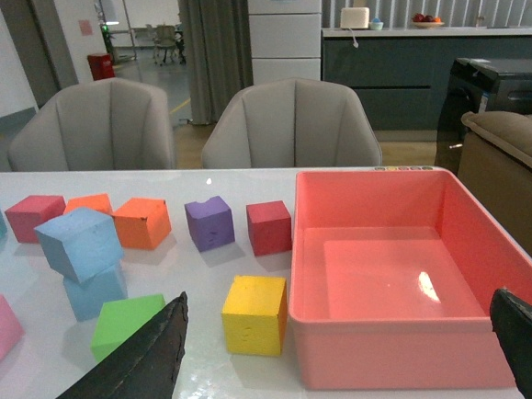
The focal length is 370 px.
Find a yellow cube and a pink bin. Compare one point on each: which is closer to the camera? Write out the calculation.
Yellow cube: pixel (255, 307), depth ≈ 38.0 cm
Pink bin: pixel (401, 258), depth ≈ 54.9 cm
Compare the depths: 38.0 < 54.9
Answer: yellow cube
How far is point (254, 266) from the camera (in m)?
0.551
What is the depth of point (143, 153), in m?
1.008
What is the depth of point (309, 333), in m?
0.313
